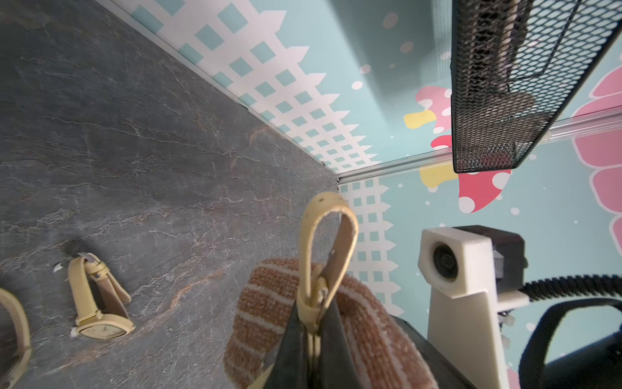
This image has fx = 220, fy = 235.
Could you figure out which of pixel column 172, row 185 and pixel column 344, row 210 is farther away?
pixel column 172, row 185
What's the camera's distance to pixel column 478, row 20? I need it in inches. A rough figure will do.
5
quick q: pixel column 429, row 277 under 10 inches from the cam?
Yes.
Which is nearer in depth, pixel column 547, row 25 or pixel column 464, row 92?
pixel column 547, row 25
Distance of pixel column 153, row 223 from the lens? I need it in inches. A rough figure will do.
10
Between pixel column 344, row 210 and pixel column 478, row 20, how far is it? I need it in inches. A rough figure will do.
6
